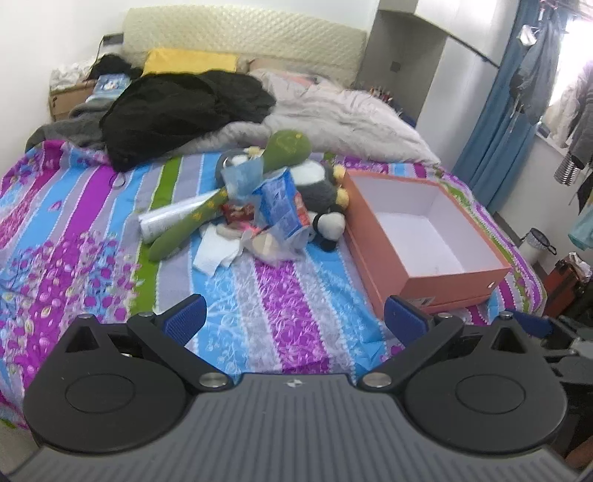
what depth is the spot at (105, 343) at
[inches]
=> The camera is 2.6 inches from the spot at (105, 343).
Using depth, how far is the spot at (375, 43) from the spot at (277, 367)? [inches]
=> My estimate is 93.1 inches.
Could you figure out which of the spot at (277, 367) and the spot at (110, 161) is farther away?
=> Probably the spot at (110, 161).
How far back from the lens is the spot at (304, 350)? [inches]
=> Approximately 15.6 inches.
